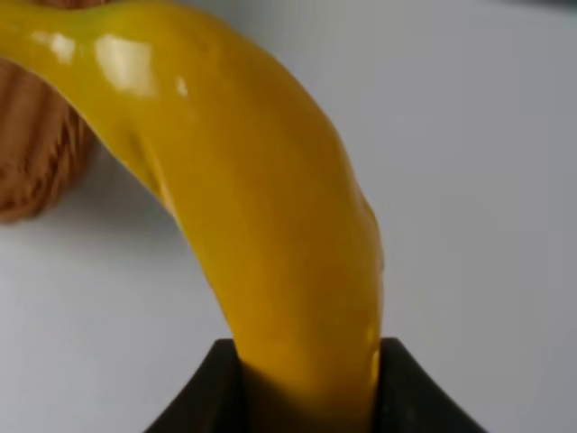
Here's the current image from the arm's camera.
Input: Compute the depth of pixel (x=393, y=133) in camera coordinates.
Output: 344 mm
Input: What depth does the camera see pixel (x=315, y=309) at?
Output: 90 mm
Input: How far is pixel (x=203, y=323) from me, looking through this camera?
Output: 335 mm
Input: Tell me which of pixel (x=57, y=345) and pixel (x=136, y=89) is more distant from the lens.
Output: Pixel (x=57, y=345)
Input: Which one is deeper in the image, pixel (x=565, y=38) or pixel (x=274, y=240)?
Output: Pixel (x=565, y=38)
